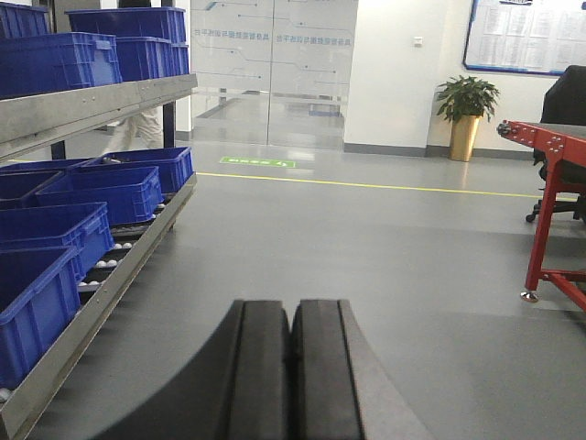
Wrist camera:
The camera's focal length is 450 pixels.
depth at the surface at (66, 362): 1.03 meters
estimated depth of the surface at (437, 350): 1.69 meters
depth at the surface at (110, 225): 1.80 meters
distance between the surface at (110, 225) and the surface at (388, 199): 2.29 meters
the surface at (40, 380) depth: 0.92 meters
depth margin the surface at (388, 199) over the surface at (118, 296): 2.13 meters
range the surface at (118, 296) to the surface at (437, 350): 1.16 meters
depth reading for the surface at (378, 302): 2.00 meters
